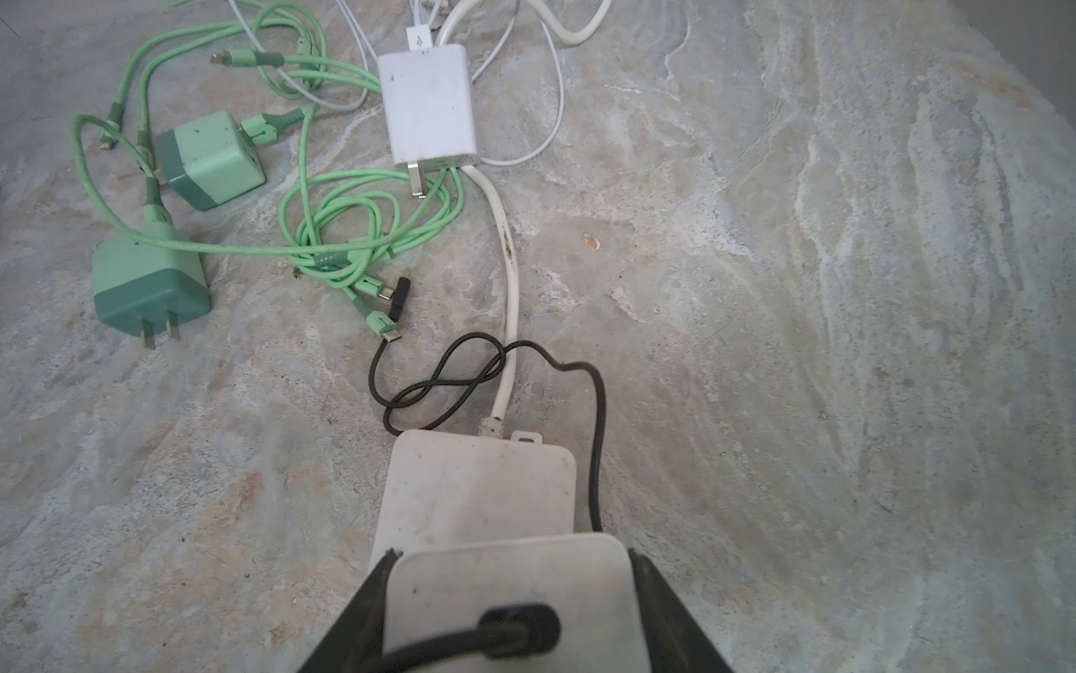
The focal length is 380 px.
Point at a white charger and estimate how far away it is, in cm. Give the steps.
Pixel: (423, 75)
Edges: (385, 117), (472, 102)
Span in pixels = √((472 - 385)² + (117 - 102)²) = 88 px
True span ≈ 5.0 cm
Distance = focal length × true span / span in pixels = 380 × 5.0 / 88 = 21.6 cm
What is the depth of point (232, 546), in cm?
17.7
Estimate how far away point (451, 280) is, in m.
0.222
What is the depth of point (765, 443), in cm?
18.9
